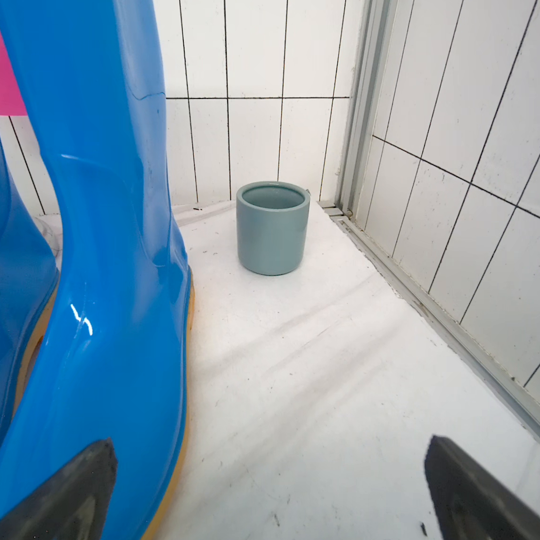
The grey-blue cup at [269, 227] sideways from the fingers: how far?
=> Left: 8 millimetres.
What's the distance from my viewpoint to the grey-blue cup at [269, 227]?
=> About 308 millimetres.
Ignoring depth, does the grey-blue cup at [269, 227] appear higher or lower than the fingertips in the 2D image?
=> Higher.
